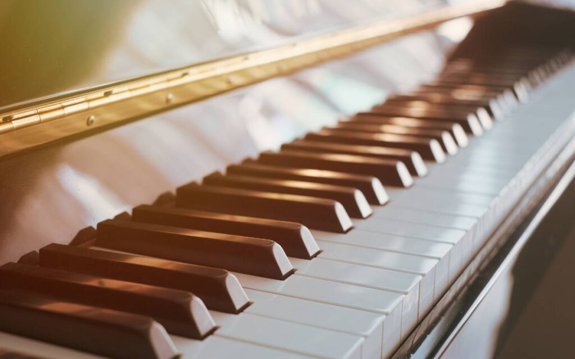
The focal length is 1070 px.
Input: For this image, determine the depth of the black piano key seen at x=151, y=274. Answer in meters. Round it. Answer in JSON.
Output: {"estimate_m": 0.40}
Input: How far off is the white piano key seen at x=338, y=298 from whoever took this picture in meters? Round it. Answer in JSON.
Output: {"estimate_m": 0.40}
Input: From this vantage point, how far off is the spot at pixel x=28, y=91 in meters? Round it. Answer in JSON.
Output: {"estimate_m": 0.41}
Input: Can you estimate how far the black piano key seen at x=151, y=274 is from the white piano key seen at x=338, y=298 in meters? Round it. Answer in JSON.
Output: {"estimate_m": 0.07}
